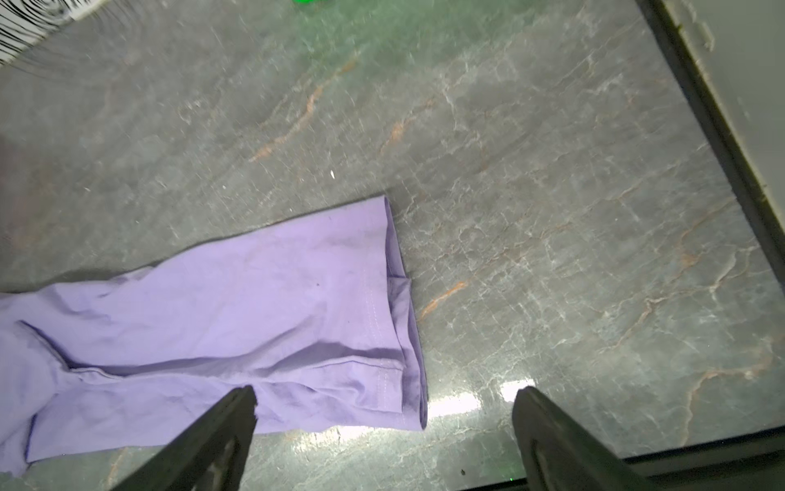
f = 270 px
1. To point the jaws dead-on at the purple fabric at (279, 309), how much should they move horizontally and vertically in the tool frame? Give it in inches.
left: 4.6 inches, down: 4.1 inches
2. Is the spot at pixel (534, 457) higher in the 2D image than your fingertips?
no
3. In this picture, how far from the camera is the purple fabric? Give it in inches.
11.8 inches
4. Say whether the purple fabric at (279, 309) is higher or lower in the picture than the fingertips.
higher
